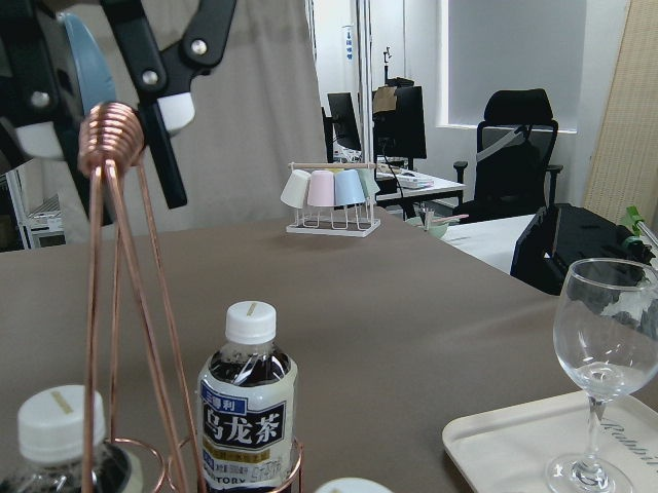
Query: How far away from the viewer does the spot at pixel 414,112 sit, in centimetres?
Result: About 214.2 centimetres
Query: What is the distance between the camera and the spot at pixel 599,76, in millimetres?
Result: About 2713 millimetres
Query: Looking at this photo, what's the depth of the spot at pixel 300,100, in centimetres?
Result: About 192.1 centimetres
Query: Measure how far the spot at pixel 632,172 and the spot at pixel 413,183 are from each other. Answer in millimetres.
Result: About 1120 millimetres
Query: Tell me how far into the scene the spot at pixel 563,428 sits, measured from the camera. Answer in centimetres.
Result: About 48.0 centimetres
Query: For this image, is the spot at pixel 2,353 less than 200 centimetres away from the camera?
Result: Yes
